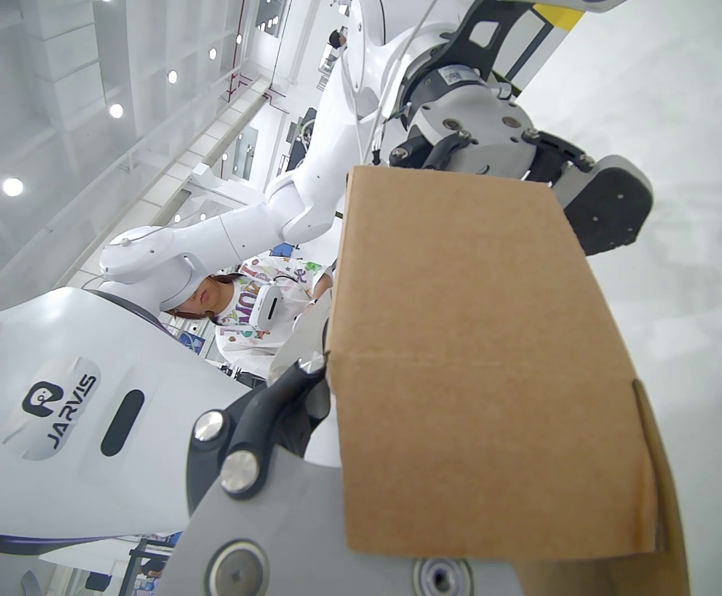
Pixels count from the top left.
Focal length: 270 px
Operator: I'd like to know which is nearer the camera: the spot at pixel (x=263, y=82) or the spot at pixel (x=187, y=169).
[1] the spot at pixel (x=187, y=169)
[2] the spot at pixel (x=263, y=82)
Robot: 1
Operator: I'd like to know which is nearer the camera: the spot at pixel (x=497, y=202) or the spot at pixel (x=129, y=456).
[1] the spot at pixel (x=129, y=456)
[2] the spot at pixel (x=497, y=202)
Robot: 2
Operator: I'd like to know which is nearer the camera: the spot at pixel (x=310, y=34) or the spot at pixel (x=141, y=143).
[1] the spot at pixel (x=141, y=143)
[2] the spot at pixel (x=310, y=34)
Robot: 1
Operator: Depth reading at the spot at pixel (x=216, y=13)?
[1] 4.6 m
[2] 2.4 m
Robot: 1
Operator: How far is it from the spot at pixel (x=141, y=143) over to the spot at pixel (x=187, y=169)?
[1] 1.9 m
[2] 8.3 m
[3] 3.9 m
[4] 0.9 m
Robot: 4
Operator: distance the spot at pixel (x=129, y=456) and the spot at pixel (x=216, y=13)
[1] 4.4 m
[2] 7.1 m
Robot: 2
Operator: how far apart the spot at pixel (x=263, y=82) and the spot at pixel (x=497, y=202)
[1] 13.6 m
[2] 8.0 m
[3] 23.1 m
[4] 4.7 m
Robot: 2
